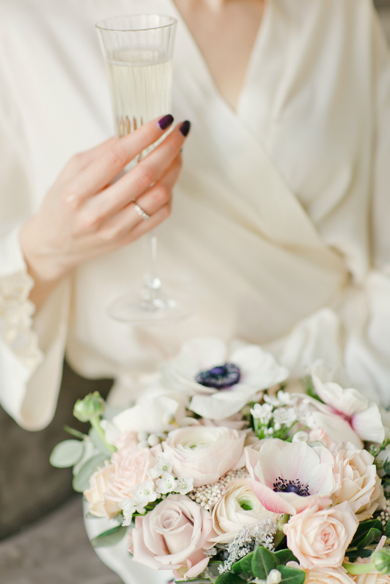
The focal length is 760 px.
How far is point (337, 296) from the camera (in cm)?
71.0
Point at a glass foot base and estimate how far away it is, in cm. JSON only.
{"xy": [153, 309], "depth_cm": 58.2}
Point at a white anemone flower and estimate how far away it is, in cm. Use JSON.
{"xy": [221, 375], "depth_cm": 49.9}
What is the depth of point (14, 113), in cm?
62.0
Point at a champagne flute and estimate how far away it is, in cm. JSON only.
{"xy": [133, 109], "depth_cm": 50.5}
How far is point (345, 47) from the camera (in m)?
0.676
